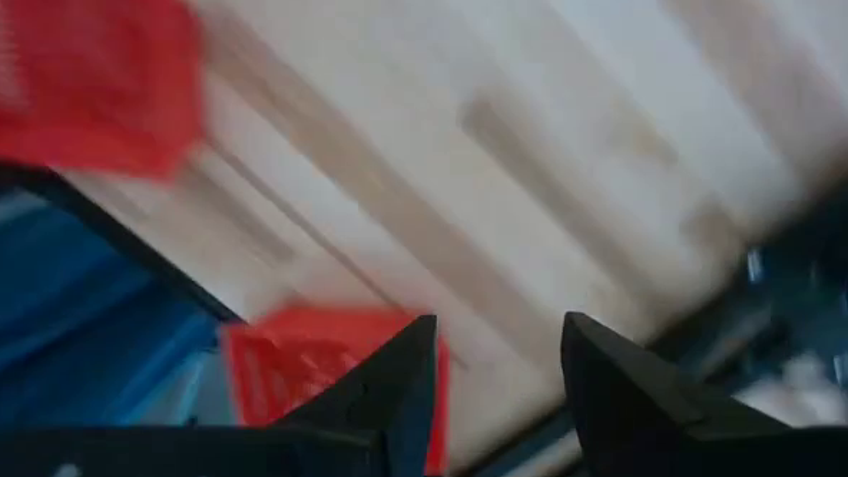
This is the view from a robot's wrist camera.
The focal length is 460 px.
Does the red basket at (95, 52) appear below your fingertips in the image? no
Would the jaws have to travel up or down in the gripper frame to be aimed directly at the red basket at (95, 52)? up
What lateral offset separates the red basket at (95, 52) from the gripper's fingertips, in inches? 9.8 inches to the left
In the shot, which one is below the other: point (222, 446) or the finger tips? point (222, 446)
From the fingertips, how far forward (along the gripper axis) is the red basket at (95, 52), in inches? about 9.1 inches
